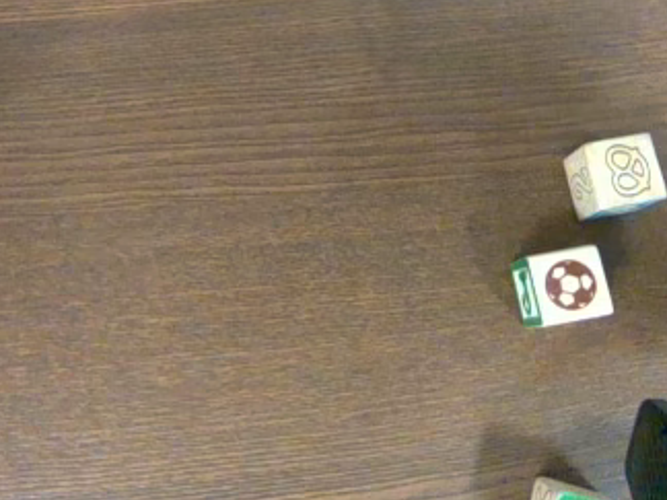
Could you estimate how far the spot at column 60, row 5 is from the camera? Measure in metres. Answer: 0.337 metres or so.
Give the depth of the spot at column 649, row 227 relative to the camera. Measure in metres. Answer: The camera is 0.321 metres from the spot at column 649, row 227.
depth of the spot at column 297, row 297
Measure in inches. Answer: The camera is 12.4 inches from the spot at column 297, row 297.
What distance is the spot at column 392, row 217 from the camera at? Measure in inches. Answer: Looks like 12.7 inches.
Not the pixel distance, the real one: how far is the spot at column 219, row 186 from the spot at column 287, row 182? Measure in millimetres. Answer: Around 33 millimetres, point to point.
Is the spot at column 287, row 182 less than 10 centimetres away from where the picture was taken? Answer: nope
